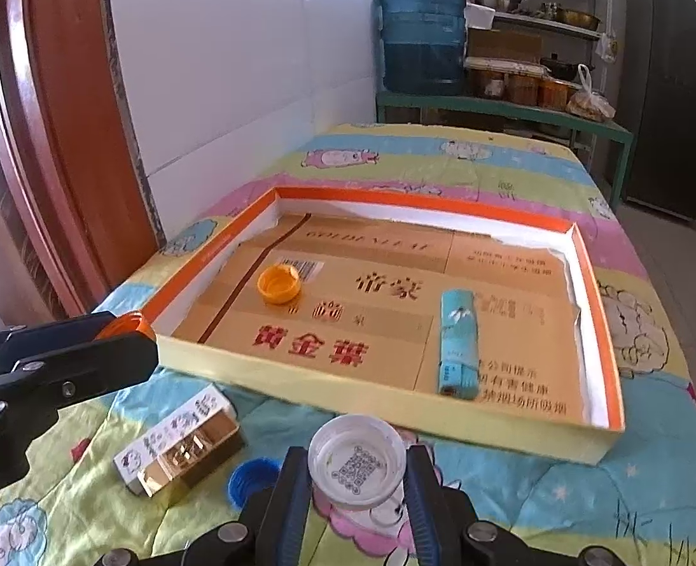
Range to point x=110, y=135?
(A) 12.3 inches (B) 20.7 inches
A

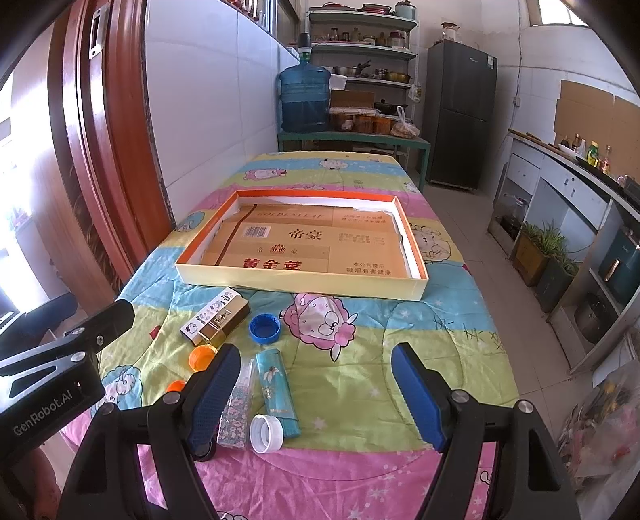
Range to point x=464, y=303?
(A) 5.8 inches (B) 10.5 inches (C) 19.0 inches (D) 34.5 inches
B

